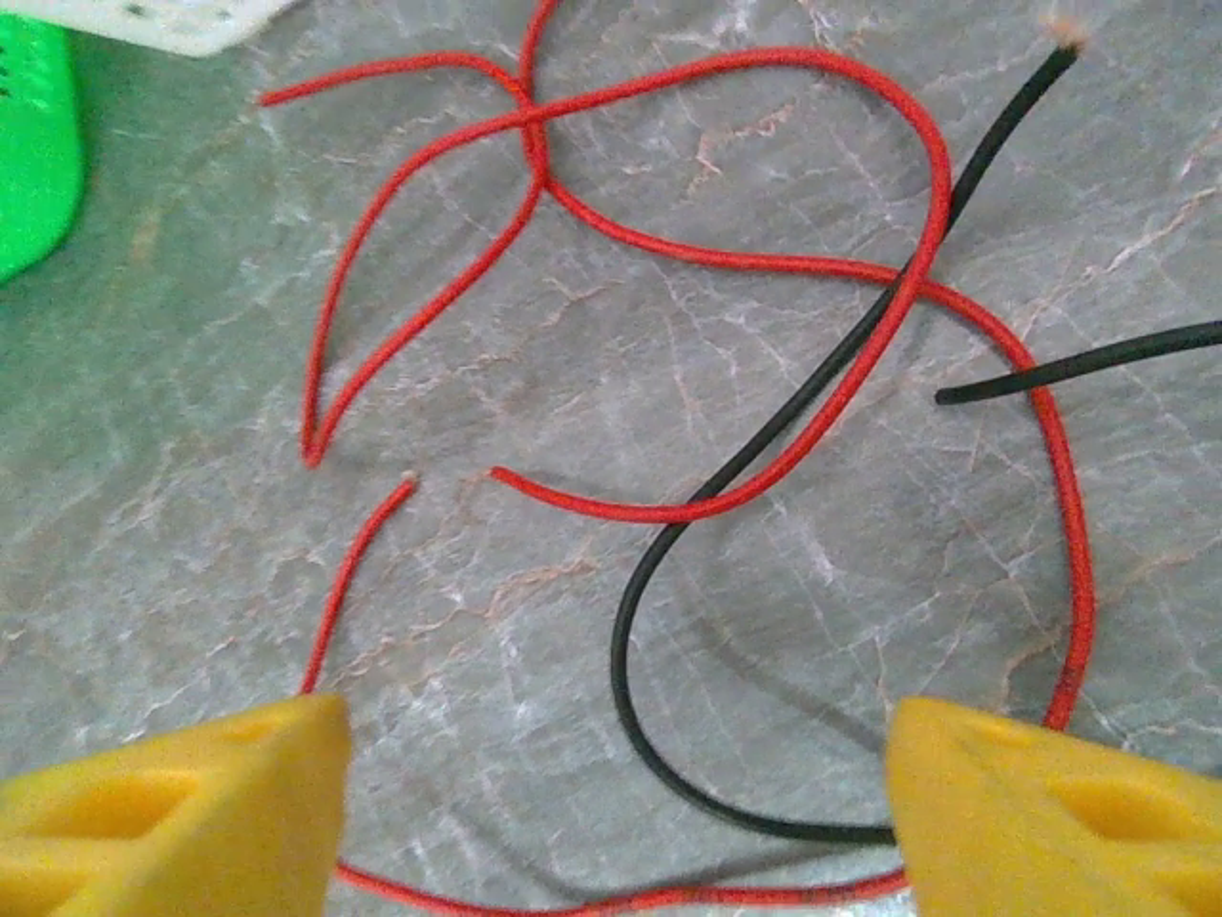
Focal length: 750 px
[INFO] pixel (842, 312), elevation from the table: 0 mm.
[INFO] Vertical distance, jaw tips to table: 66 mm.
